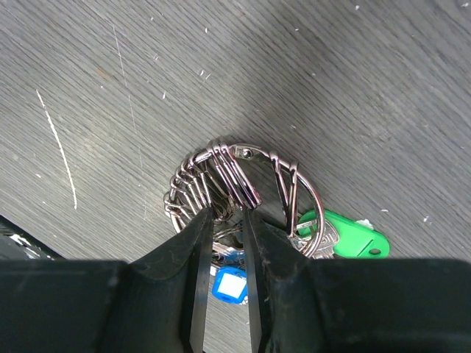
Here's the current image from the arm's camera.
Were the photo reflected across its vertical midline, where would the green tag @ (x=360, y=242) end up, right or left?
left
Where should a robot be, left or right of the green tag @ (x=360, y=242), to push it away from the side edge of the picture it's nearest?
right
